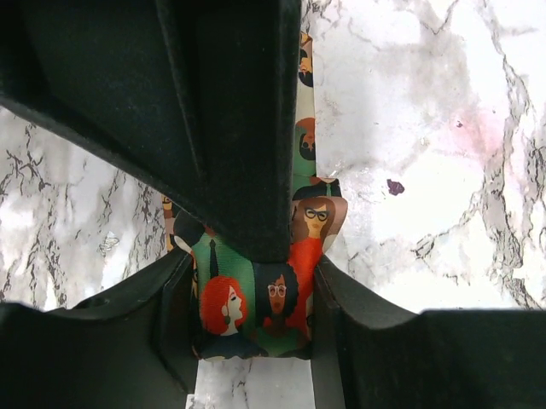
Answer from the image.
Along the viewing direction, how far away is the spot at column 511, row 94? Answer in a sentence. In camera coordinates, the spot at column 511, row 94 has a depth of 178 mm.
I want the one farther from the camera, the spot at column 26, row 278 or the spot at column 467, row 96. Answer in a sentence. Of the spot at column 26, row 278 and the spot at column 467, row 96, the one farther from the camera is the spot at column 467, row 96.
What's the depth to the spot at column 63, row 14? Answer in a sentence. Measured from the camera, the spot at column 63, row 14 is 66 mm away.
